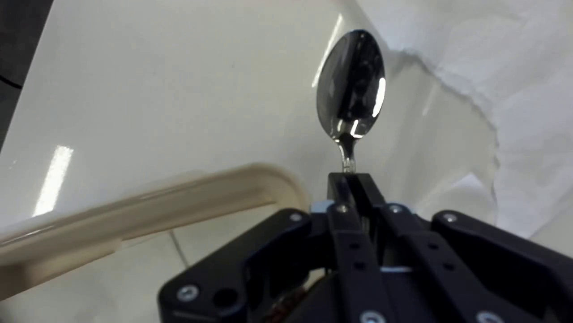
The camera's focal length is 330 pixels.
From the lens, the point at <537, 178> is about 25.8 cm away.
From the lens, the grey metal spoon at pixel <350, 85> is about 16.0 cm away.
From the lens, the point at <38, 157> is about 24.2 cm away.
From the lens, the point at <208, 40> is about 24.2 cm away.
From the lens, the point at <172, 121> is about 24.5 cm away.
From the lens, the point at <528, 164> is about 25.7 cm away.
